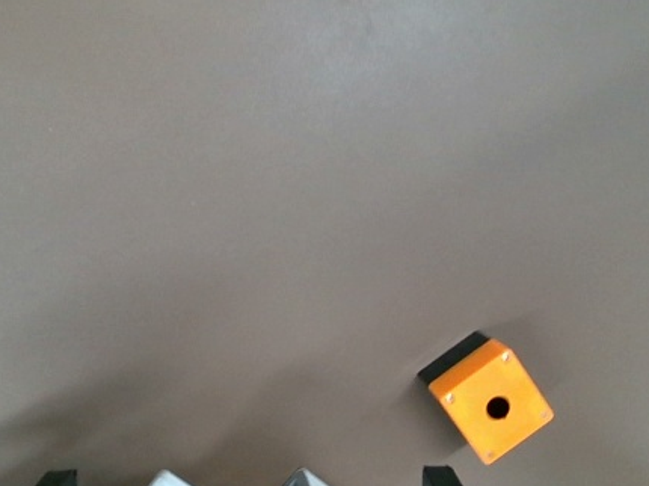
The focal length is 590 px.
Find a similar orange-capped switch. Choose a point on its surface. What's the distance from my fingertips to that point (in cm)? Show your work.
Where the fingertips would meet: pixel (250, 479), depth ≈ 16.4 cm
Similar orange-capped switch: pixel (477, 381), depth ≈ 48.5 cm
Ahead = object depth - fingertip depth = 48.5 - 16.4 = 32.1 cm
Right of the fingertips ≈ 16.8 cm
Down from the fingertips ≈ 3.6 cm
Straight-line distance = sqrt(ahead^2 + right^2 + down^2) = sqrt(32.1^2 + 16.8^2 + 3.6^2) = 36.4 cm
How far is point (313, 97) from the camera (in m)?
0.49
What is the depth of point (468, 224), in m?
0.53
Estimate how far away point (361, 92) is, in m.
0.50
